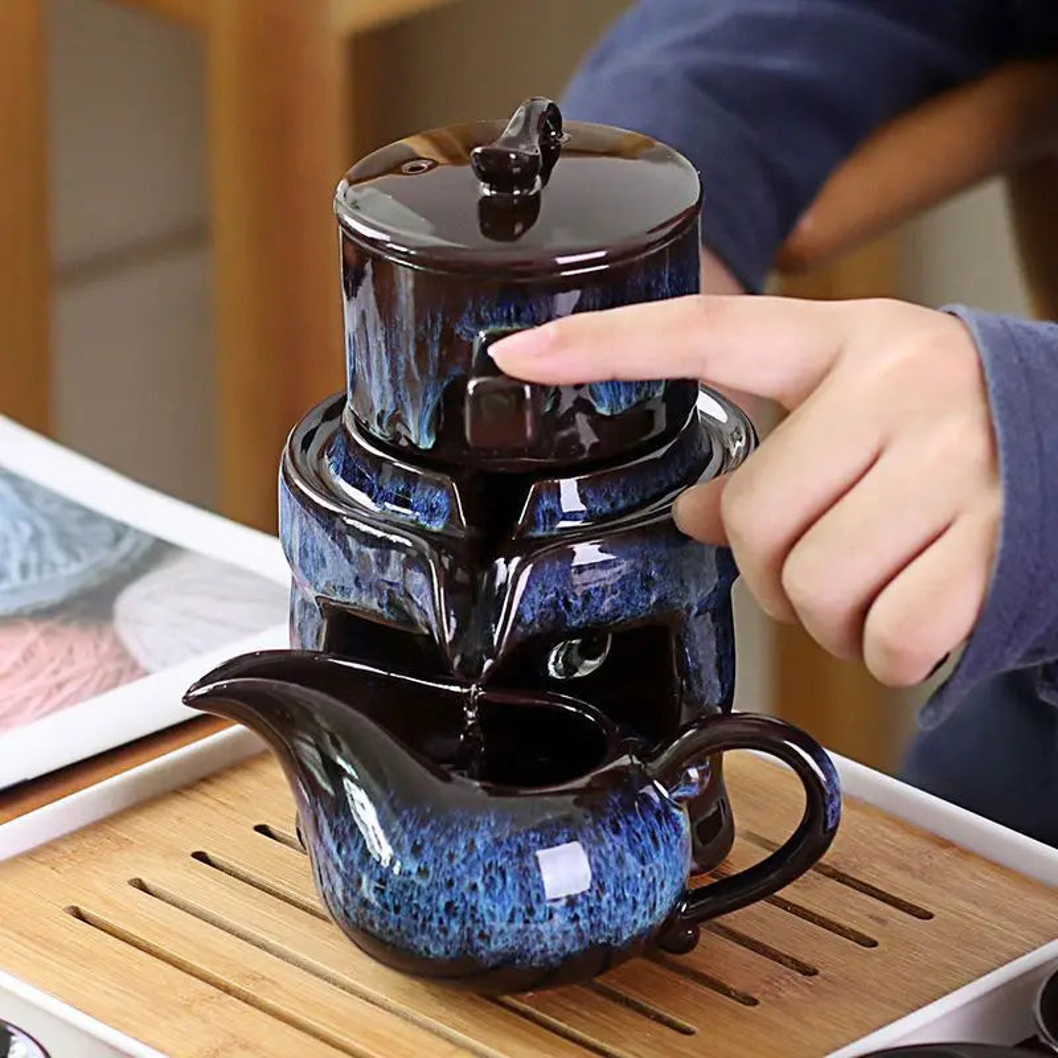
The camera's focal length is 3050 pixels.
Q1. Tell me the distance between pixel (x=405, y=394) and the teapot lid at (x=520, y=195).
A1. 0.052 m

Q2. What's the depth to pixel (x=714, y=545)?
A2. 0.713 m

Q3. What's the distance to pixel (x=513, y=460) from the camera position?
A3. 0.691 m

